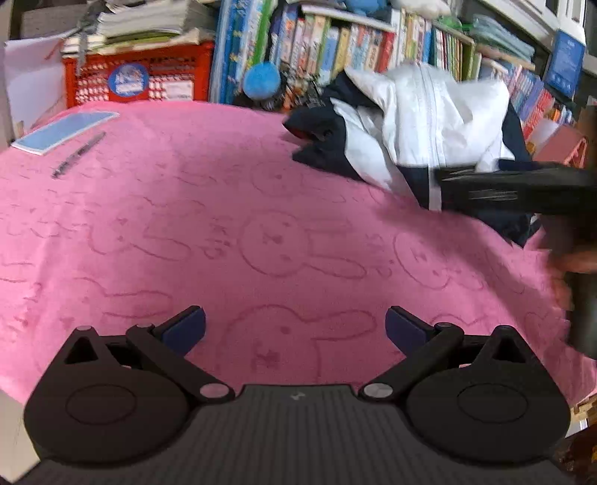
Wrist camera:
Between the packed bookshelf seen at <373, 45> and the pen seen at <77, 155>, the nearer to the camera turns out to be the pen.
